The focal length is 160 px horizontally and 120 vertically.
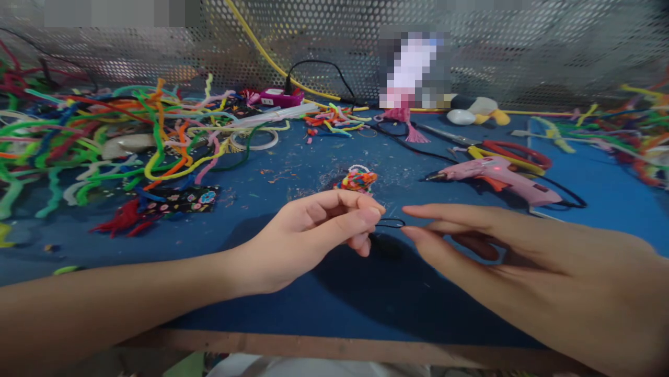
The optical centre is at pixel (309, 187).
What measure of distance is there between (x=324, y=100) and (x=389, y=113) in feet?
0.571

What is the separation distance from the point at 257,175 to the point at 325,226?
0.176m

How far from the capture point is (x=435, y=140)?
1.062 feet

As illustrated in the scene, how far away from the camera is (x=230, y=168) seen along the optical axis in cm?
25.4

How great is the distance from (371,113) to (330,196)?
0.372 metres

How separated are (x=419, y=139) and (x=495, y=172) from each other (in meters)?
0.138

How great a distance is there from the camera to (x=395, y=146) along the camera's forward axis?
313mm

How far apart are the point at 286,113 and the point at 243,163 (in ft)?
0.680

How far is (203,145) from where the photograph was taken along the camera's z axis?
0.295 m

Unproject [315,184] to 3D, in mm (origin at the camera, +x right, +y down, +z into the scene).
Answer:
(9, -5, 244)

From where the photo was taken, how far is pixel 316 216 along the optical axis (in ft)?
0.453

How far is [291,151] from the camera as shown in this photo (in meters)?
0.294

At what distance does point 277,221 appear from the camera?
0.443 ft

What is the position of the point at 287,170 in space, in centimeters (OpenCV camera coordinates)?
(-3.4, -3.4, 26.1)

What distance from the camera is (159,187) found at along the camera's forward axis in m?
0.231

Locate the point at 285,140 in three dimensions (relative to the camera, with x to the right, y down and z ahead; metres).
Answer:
(-0.046, -0.120, 0.316)

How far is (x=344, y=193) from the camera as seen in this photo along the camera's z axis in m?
0.139
